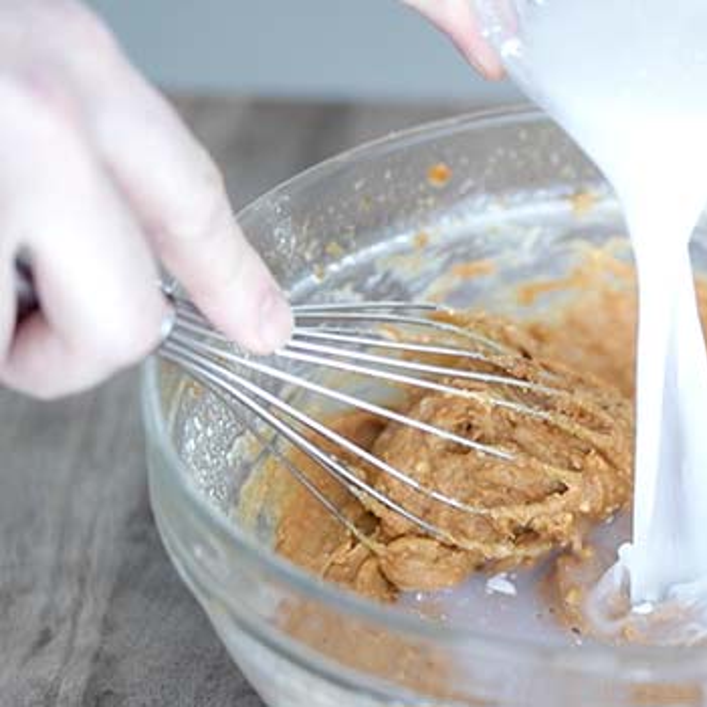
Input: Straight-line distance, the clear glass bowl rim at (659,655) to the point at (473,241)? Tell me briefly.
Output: The distance is about 25.0 cm.
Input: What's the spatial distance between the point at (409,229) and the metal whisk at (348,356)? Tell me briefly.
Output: I get 11.8 cm.
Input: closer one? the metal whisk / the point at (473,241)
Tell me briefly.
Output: I'd say the metal whisk.
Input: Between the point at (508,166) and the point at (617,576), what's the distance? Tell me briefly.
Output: It's about 14.8 cm.
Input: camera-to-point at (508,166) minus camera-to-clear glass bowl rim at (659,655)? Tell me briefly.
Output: Around 21.6 cm deeper.
